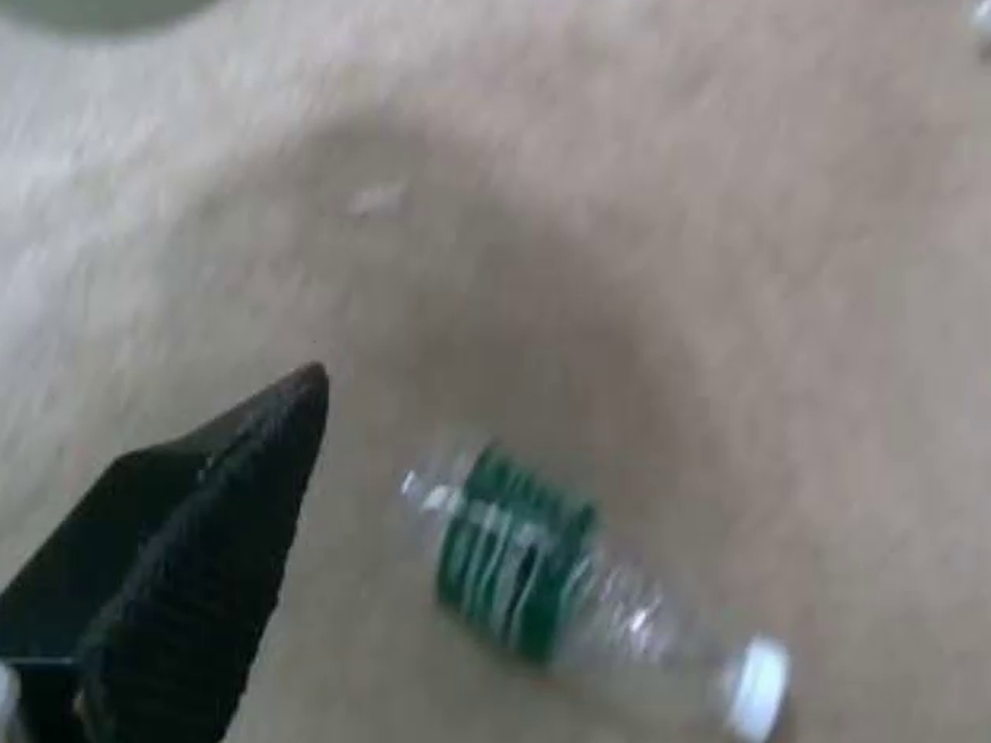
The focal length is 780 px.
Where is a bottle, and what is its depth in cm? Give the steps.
Location: (578, 596)
Opposite edges: (405, 477), (769, 742)
Apparent span = √((769 − 405)² + (742 − 477)²) = 450 px
True span ≈ 20.5 cm
Depth = focal length × true span / apparent span = 780 × 20.5 / 450 = 35.5 cm
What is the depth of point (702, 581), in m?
0.388
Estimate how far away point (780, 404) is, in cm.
44.2
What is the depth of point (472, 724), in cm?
35.0
